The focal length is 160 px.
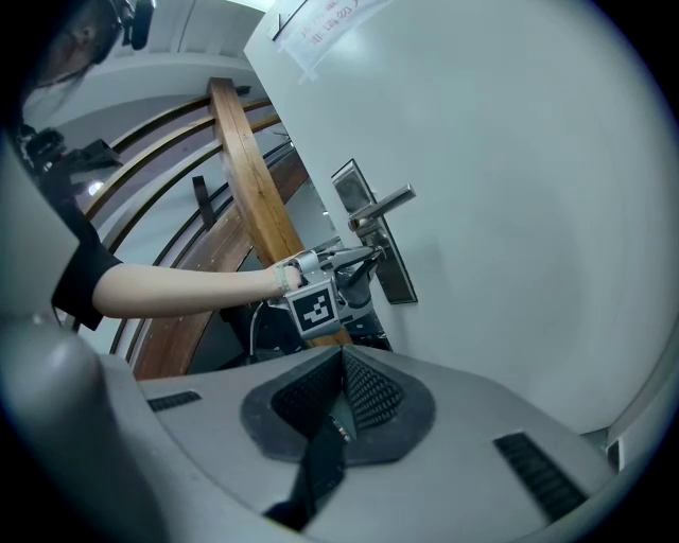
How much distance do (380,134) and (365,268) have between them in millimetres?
247

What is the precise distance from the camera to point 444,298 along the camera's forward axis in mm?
283

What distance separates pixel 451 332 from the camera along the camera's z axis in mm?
296

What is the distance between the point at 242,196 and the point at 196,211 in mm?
1592

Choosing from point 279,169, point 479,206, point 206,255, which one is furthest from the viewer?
point 279,169

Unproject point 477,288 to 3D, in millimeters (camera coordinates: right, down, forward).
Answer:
(248, 35, 237)

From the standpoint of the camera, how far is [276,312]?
3.608 feet

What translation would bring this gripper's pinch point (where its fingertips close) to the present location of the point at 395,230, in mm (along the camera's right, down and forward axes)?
(112, -128, 189)

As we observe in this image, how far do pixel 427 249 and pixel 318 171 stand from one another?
0.293m

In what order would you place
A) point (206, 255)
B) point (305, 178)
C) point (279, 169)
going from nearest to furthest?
point (206, 255)
point (279, 169)
point (305, 178)

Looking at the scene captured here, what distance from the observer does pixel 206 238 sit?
0.554 metres

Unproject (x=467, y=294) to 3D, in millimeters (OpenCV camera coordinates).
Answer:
(237, 47, 252)

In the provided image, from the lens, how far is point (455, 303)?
0.892ft

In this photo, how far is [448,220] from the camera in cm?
23.1

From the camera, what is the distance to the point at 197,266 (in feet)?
1.687

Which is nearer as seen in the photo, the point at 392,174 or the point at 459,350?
the point at 392,174

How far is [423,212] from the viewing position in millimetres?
251

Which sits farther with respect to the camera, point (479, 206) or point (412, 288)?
point (412, 288)

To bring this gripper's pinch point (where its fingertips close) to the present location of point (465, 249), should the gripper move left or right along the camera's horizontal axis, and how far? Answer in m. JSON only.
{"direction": "right", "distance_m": 0.218}

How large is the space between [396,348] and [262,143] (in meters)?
3.233

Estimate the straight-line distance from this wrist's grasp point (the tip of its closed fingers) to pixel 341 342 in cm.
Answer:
66.1

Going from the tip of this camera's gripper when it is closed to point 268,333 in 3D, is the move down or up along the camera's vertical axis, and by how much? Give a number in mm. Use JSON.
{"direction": "down", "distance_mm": 404}

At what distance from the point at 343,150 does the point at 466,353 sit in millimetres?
522

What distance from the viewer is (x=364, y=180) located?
0.287 metres

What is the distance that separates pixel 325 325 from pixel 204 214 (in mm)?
2131

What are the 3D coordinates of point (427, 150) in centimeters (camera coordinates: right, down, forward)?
(13.9, -19.2, 20.4)

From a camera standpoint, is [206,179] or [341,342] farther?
[206,179]
